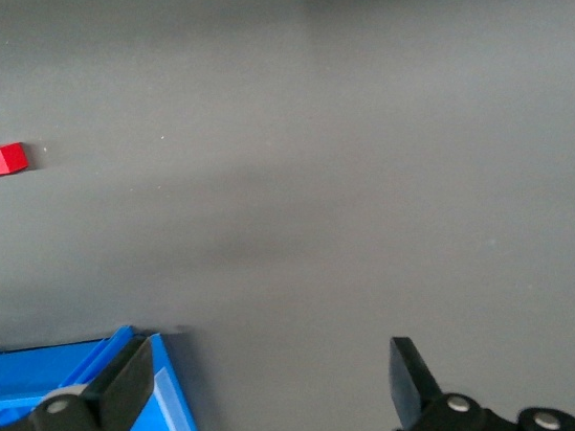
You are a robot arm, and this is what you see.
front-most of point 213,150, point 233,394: point 213,150
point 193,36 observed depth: 48.3 cm
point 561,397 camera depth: 59.3 cm
